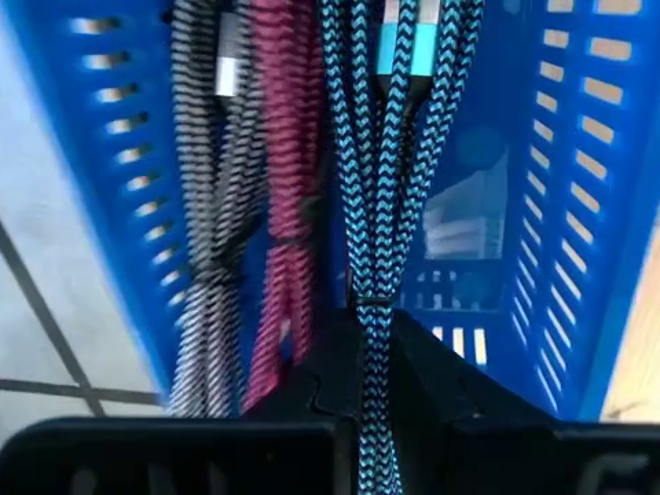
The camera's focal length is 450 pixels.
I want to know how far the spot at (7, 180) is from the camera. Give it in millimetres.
1260 mm.
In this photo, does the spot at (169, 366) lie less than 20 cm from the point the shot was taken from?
Yes.
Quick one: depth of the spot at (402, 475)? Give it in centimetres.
8.1 cm.
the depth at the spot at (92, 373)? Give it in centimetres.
163.5 cm.
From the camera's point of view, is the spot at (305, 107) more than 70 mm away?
Yes.
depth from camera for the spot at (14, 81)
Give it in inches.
43.3 in.
